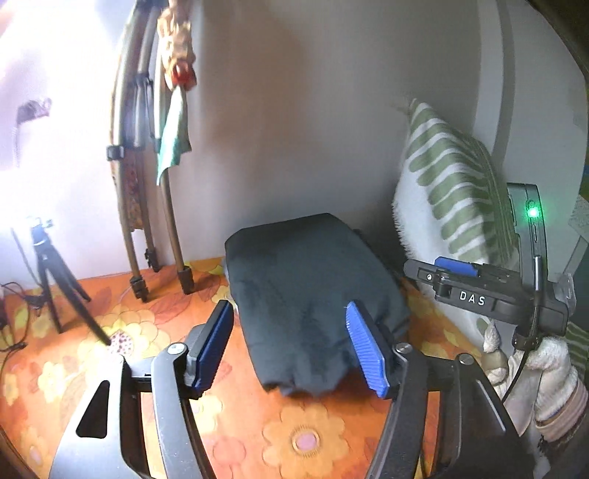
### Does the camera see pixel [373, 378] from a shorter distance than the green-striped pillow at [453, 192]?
yes

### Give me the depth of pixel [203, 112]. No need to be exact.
~0.31 meters

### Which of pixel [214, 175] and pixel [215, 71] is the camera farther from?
pixel [214, 175]

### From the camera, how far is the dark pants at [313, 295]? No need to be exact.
~0.31 meters

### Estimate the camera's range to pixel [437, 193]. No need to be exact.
~0.44 meters

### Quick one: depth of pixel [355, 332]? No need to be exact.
~0.10 meters

